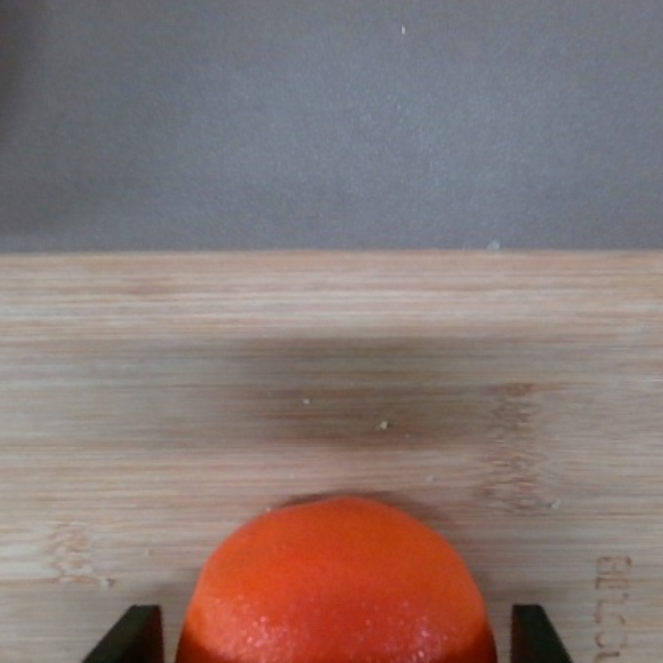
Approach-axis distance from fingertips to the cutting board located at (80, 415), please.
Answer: 0.6 centimeters
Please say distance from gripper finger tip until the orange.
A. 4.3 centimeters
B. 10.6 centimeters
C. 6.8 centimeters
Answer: A.
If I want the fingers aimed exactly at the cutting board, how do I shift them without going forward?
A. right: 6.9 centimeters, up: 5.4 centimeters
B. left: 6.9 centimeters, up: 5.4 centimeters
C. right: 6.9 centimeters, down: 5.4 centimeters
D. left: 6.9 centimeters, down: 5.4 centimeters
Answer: B.
